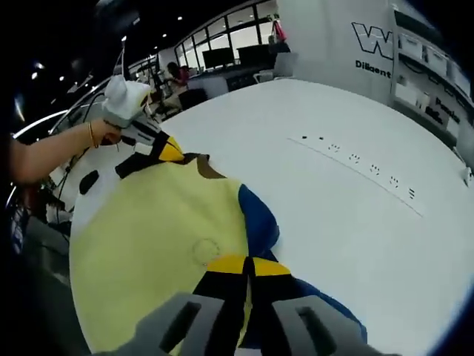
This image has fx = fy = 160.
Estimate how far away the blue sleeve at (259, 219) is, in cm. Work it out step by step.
Physical span ≈ 2.8 cm
Opposite edges: (245, 223), (274, 217)
Span in pixels = √((274 - 245)² + (223 - 217)²) = 30 px
Distance from the camera = focal length × physical span / span in pixels = 160 × 2.8 / 30 = 14.9 cm
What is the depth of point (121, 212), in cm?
20.7
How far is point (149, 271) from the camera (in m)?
0.14
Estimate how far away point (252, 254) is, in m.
0.12
